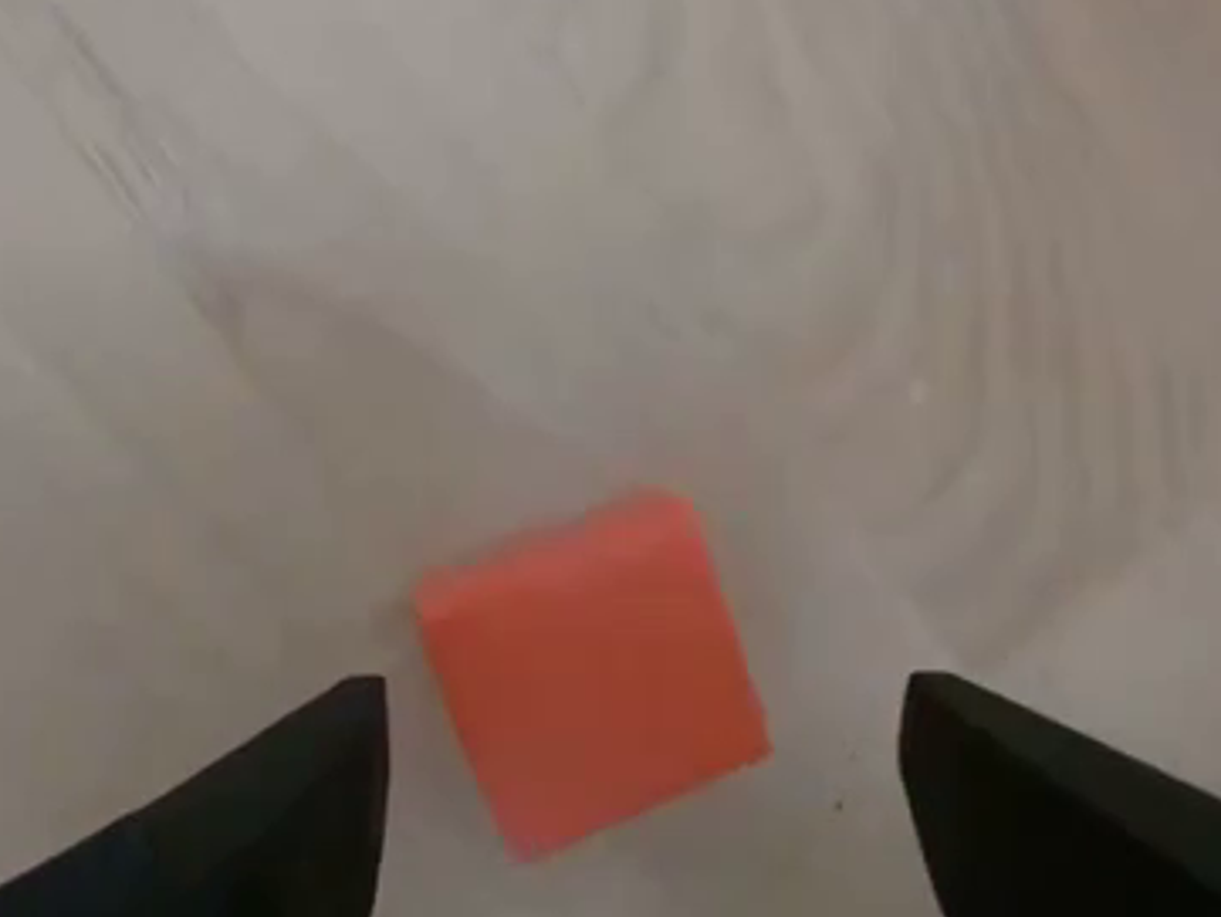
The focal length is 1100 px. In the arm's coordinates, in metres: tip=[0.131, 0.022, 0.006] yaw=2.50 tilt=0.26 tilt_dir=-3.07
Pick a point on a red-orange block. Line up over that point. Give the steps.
Red-orange block: pixel (580, 627)
Going straight down, the gripper lands at: (625, 696)
Gap right in the picture ≈ -0.005 m
Gap up in the picture ≈ 0.008 m
Picture right, in the arm's axes = (cos(yaw), sin(yaw)) = (cos(2.50), sin(2.50)) = (-0.801, 0.598)
Picture up, in the arm's axes = (-sin(yaw), cos(yaw)) = (-0.598, -0.801)
Move = gap right · picture right + gap up · picture up = -0.005 · (-0.801, 0.598) + 0.008 · (-0.598, -0.801) = (-0.001, -0.009) m
Goal = tip + move = (0.131, 0.022) + (-0.001, -0.009) = (0.130, 0.013) m
Length of the move = √((-0.001)² + (-0.009)²) = 0.009 m
Lined up already (within 0.02 m)? 0.009 < 0.02, so yes
